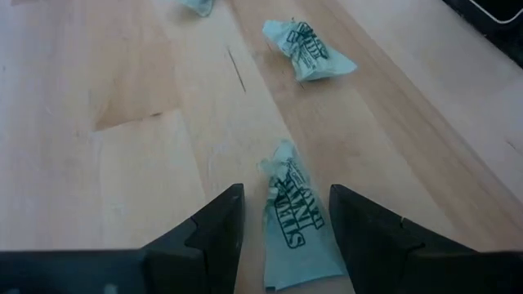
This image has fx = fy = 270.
Pointing the fingers straight at the crumpled Stevia packet located at (296,224) calls for a shift of 0.2 cm to the right and 0.4 cm down.
